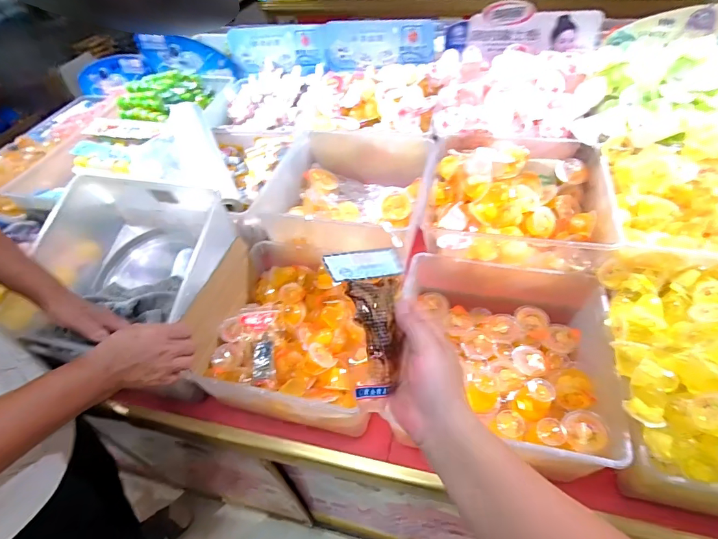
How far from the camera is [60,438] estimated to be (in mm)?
585

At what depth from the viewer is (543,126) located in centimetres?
84.6

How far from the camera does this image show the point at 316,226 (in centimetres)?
70.7

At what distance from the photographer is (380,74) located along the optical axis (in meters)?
1.052

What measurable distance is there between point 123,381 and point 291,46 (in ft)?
3.019

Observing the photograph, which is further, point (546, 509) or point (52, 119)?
point (52, 119)

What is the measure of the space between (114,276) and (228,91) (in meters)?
0.616

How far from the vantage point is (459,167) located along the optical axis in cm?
80.2

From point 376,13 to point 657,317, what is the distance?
226.3 centimetres

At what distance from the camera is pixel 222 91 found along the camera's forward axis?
113.7 cm

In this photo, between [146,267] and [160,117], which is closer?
[146,267]

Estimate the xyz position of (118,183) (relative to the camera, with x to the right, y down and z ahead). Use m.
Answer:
(-0.429, -0.153, 0.738)

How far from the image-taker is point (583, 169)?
80.5 centimetres

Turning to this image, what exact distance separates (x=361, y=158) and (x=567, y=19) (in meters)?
0.541

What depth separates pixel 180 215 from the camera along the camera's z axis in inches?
30.33

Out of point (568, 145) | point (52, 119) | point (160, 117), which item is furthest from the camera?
point (52, 119)

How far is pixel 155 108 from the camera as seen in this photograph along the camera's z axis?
1078 mm

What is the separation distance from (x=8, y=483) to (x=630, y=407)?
777mm

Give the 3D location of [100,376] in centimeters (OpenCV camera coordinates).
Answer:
(-32.6, 13.5, 52.1)

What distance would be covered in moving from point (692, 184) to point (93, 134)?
1.243m

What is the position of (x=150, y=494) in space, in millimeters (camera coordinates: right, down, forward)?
(-629, 680, 1249)

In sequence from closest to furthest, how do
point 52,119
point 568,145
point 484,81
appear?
1. point 568,145
2. point 484,81
3. point 52,119

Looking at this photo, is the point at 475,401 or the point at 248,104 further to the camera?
the point at 248,104
